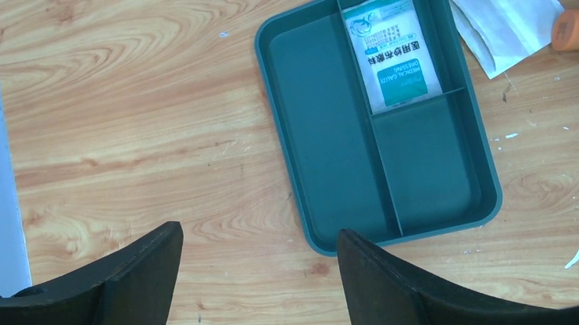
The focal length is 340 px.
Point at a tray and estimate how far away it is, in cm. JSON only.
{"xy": [393, 175], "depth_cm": 30.0}
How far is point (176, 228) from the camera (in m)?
0.142
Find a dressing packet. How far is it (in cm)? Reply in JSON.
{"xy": [395, 62], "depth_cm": 29.0}
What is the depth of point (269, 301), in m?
0.334
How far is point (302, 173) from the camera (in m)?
0.319
